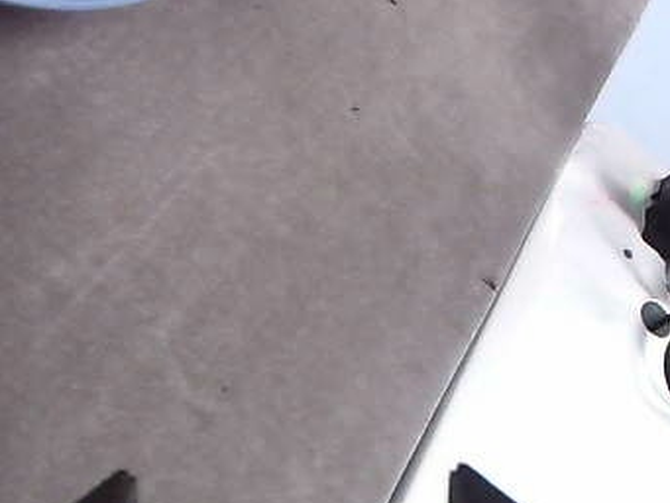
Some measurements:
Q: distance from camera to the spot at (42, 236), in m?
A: 0.331 m
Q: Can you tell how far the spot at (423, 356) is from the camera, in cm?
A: 39.5 cm
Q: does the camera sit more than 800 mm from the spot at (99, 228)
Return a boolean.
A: false
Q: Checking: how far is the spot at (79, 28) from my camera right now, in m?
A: 0.376 m
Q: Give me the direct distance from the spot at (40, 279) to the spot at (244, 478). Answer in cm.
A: 10.6 cm
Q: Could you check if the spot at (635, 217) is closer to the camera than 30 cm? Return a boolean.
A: false
